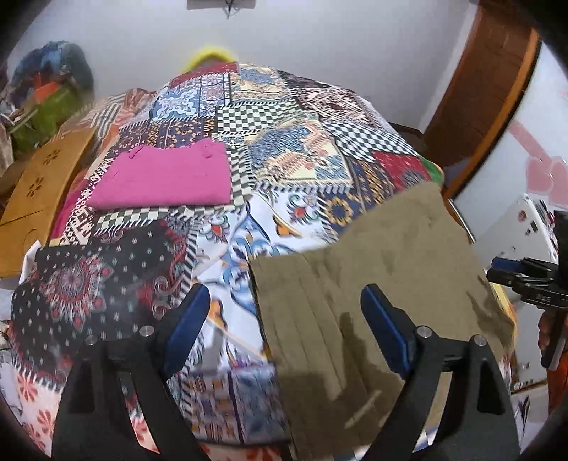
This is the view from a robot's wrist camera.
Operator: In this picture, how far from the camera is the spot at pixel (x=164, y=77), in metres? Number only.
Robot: 1.008
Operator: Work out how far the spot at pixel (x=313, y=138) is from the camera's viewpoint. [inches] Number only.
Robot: 13.9
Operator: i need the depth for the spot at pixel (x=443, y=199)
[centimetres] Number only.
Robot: 121.4
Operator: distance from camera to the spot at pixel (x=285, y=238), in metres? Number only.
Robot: 0.256
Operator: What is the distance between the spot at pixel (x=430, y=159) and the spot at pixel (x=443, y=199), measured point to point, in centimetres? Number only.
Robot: 71.0
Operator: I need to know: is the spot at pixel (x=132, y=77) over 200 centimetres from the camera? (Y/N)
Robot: N
